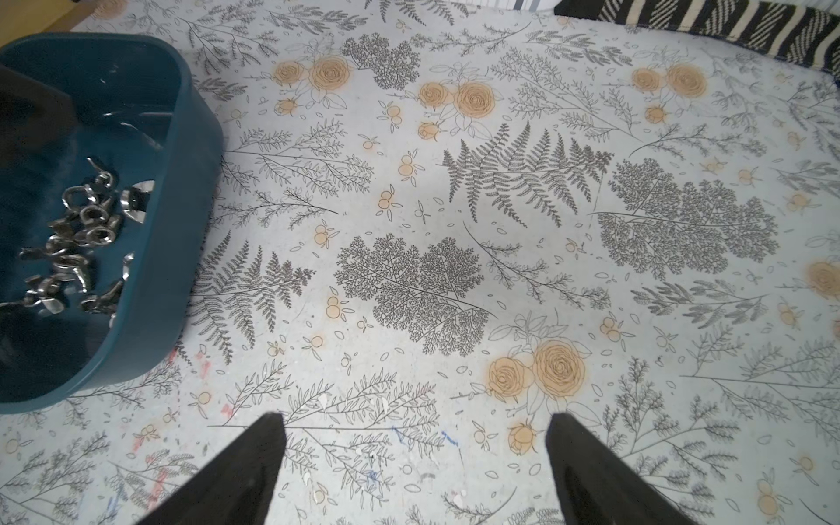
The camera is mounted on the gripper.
1. tcp to the flower-printed table cover at (x=523, y=223) along the approach axis, how far
Reply in plain English.
7.1 in in the pointing direction.
2. The flower-printed table cover at (x=523, y=223), left of the hand or right of it? Reply in plain English.
Right, I think.
